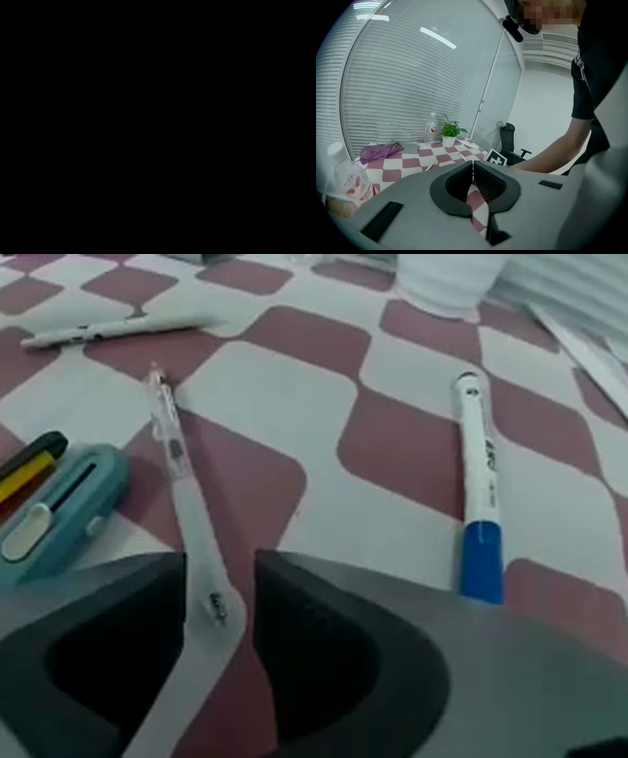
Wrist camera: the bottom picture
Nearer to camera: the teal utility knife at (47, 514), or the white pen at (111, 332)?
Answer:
the teal utility knife
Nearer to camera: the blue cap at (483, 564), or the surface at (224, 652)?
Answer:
the surface at (224, 652)
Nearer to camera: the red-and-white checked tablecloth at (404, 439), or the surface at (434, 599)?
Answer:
the surface at (434, 599)
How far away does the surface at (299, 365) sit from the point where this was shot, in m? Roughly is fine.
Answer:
0.20m
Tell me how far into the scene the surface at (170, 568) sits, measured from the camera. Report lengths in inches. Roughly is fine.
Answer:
4in
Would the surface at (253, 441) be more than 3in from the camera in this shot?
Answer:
yes
